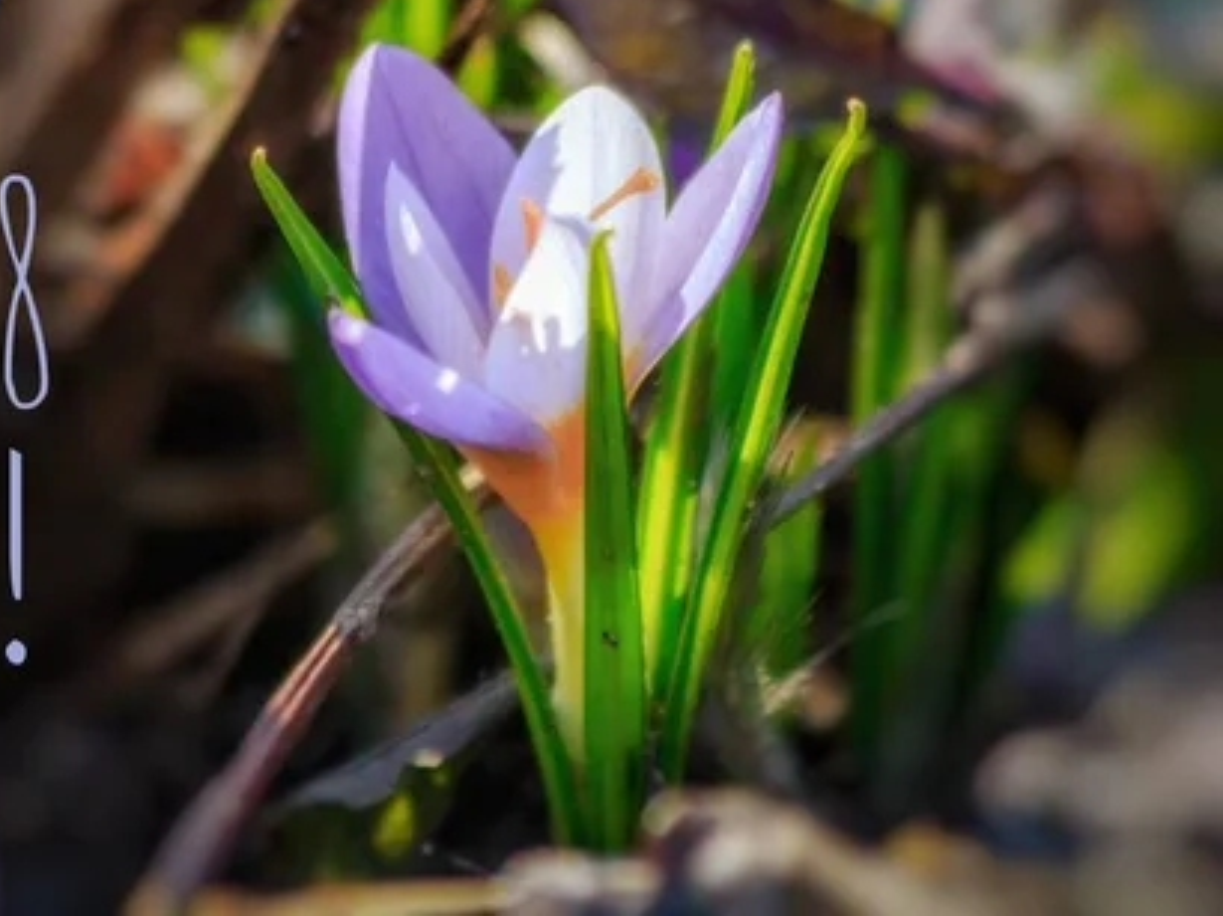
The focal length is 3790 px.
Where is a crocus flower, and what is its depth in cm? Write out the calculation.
Pixel: (526, 278)
Endpoints: (431, 64), (574, 726)
Apparent span = √((574 − 431)² + (726 − 64)²) = 677 px
Physical span ≈ 7.3 cm
Depth = focal length × physical span / apparent span = 3790 × 7.3 / 677 = 40.9 cm
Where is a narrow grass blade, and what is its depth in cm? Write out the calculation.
Pixel: (457, 514)
Endpoints: (261, 150), (583, 830)
Apparent span = √((583 − 261)² + (830 − 150)²) = 752 px
Physical span ≈ 8.2 cm
Depth = focal length × physical span / apparent span = 3790 × 8.2 / 752 = 41.3 cm
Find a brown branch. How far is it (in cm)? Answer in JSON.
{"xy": [219, 165], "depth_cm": 50.8}
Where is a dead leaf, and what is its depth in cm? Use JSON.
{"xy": [717, 4], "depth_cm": 48.8}
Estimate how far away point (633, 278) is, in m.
0.407
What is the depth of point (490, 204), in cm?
42.8
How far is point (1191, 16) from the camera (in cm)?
68.0
